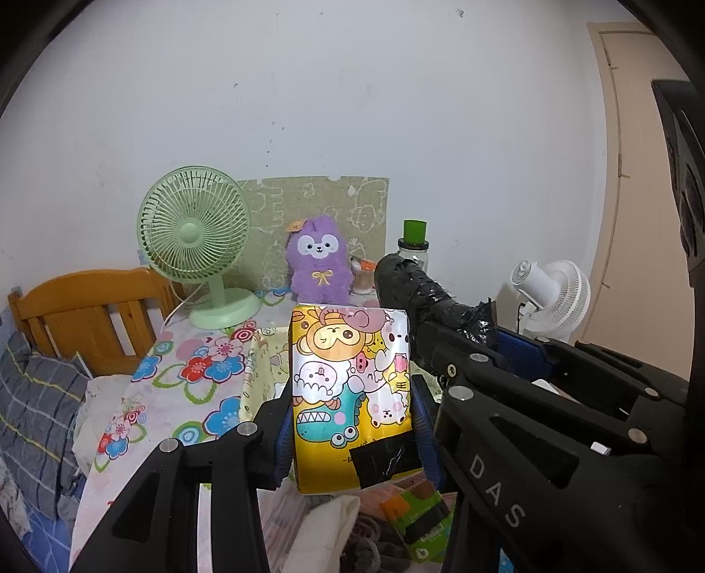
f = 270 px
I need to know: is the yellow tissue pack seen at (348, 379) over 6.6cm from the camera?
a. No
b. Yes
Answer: b
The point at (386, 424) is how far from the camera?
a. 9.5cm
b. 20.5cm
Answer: a
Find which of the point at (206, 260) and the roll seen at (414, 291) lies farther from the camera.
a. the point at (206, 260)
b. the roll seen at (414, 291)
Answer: a
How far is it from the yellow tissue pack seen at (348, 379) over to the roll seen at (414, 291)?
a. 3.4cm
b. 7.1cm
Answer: b
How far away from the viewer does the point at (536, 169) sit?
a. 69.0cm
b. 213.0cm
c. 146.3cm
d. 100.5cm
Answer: a
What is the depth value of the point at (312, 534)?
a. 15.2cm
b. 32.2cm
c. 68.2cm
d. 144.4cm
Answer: a
